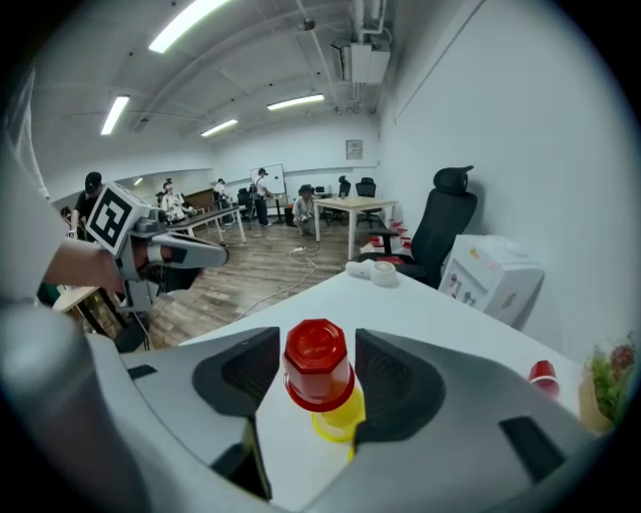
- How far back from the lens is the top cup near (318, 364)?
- The top cup near (318, 364) sits about 0.083 metres away.
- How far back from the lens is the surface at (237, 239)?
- The surface at (237, 239) sits about 3.259 metres away.
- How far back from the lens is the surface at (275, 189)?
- The surface at (275, 189) sits about 4.623 metres away.
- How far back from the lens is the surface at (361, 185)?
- The surface at (361, 185) sits about 3.518 metres away.
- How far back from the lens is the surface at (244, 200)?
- The surface at (244, 200) sits about 4.872 metres away.
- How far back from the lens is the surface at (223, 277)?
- The surface at (223, 277) sits about 1.881 metres away.
